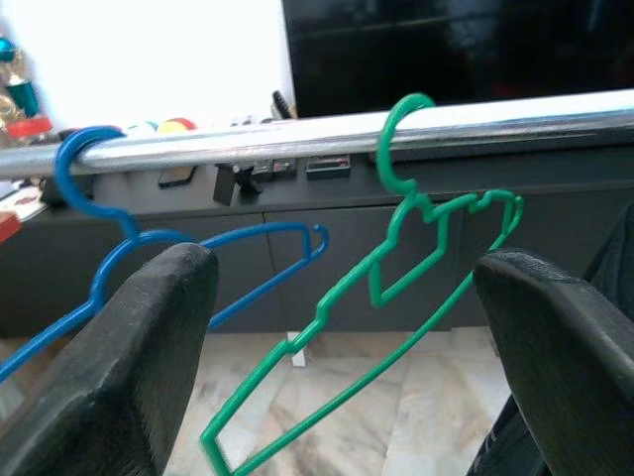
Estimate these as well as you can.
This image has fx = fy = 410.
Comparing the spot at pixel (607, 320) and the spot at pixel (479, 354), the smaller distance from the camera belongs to the spot at pixel (607, 320).
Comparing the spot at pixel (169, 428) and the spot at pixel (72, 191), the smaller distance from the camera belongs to the spot at pixel (169, 428).
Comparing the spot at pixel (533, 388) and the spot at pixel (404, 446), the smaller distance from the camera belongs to the spot at pixel (533, 388).
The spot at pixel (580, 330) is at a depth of 6.6cm.
